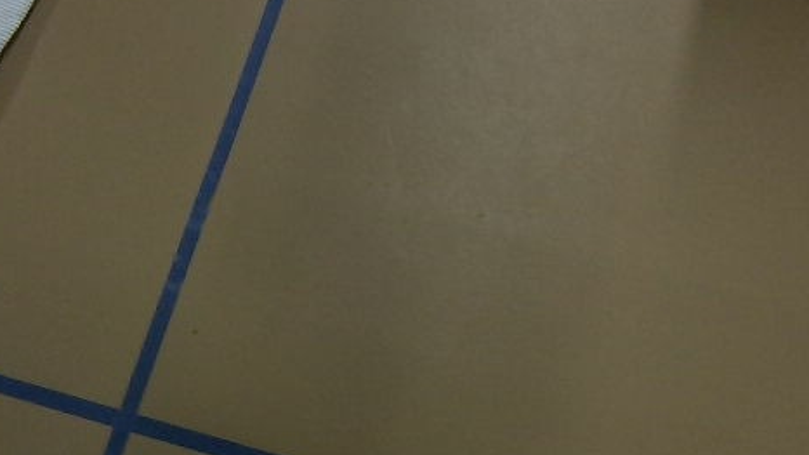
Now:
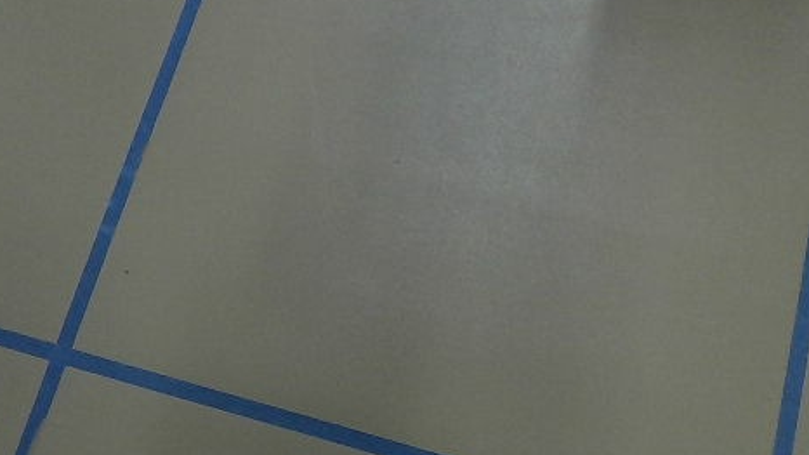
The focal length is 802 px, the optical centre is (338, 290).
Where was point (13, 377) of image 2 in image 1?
[73, 445]
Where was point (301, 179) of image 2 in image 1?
[377, 234]
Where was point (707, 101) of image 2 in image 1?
[800, 154]
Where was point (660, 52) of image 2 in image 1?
[750, 103]
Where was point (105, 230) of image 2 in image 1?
[170, 286]
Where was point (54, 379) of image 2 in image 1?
[118, 447]
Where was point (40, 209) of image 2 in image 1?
[100, 263]
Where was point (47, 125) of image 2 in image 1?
[106, 174]
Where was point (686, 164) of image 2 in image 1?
[781, 220]
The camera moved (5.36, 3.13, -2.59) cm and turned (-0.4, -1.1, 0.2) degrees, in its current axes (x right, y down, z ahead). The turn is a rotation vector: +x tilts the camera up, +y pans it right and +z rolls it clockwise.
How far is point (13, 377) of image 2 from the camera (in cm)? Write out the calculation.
Match in image 1: (73, 445)
Lens distortion: small
With the camera's turn undone = (73, 445) rotated by (0.4, 1.1, -0.2) degrees = (91, 439)
Parallax in x = 91 - 13 = 78 px
Pixels from centre = 91 - 338 = -247 px
Depth = (focal length * move right - pixels from centre * move ahead) / parallax = (802 * 5.36 - (-247) * (-2.59)) / 78 = (4298.72 - 639.73) / 78 = 3658.99 / 78 = 46.9 cm
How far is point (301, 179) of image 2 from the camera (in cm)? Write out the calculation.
Match in image 1: (377, 234)
Lens distortion: small
With the camera's turn undone = (377, 234) rotated by (0.4, 1.1, -0.2) degrees = (392, 228)
Parallax in x = 392 - 301 = 91 px
Pixels from centre = 392 - 338 = 54 px
Depth = (focal length * move right - pixels from centre * move ahead) / parallax = (802 * 5.36 - 54 * (-2.59)) / 91 = (4298.72 - (-139.86)) / 91 = 4438.58 / 91 = 48.8 cm
